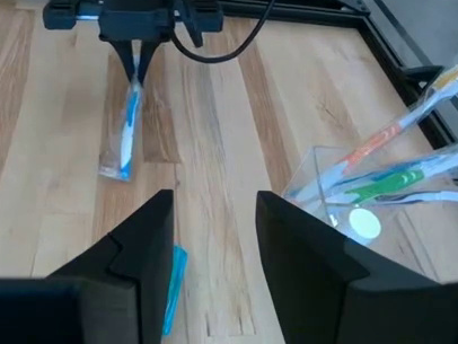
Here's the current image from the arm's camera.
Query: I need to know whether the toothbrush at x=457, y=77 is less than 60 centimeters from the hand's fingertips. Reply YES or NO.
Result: YES
